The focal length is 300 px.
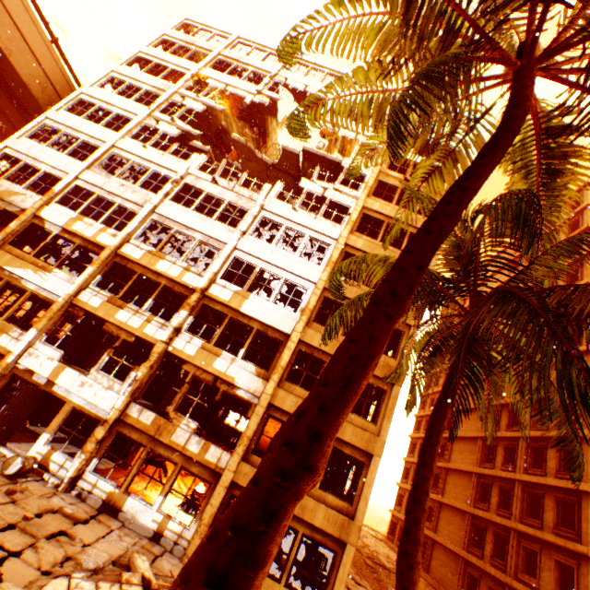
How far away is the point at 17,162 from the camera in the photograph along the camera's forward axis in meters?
17.9

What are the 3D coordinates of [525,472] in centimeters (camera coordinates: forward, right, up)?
(2133, 1663, -1283)

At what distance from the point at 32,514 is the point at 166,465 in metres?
8.45

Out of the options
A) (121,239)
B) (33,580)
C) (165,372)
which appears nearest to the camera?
(33,580)

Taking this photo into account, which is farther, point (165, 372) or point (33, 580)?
point (165, 372)

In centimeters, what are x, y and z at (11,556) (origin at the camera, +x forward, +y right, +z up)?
(653, -628, -579)

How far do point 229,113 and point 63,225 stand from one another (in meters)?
15.4

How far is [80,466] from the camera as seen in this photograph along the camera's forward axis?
10.5 meters

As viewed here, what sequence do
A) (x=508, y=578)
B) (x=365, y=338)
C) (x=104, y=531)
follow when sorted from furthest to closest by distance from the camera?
(x=508, y=578) > (x=104, y=531) > (x=365, y=338)

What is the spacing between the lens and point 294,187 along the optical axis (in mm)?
22641

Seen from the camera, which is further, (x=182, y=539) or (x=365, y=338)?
(x=182, y=539)

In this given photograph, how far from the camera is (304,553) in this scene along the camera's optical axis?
14.0 meters

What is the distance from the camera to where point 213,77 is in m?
21.4

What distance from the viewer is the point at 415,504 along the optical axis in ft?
10.5

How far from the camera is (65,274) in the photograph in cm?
1401

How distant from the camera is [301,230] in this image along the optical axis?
16234 millimetres

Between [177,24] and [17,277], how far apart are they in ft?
78.7

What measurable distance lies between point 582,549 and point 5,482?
85.4 feet

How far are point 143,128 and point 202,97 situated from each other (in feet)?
15.4

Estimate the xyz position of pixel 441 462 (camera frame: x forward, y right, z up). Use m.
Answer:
(30.88, 15.29, -17.51)

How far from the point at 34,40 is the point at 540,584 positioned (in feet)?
147

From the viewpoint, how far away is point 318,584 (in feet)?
37.0

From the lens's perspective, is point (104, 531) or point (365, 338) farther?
point (104, 531)
